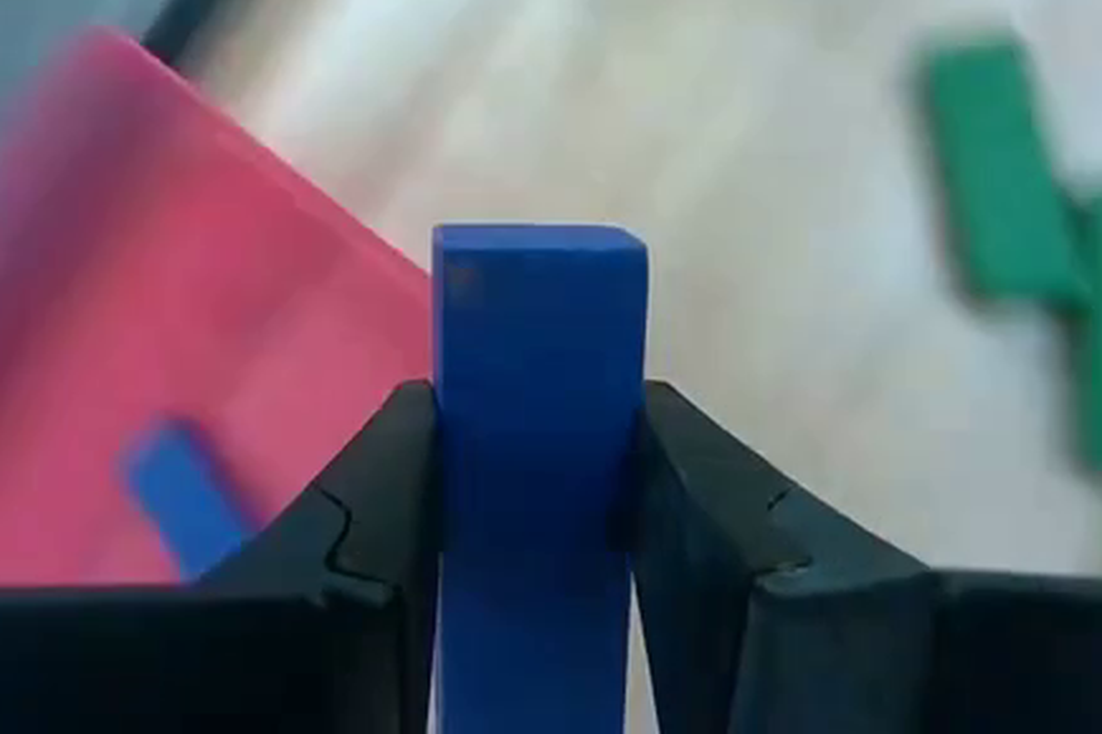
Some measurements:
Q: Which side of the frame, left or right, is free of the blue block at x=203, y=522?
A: right
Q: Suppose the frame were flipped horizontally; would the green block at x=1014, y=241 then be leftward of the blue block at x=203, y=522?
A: yes
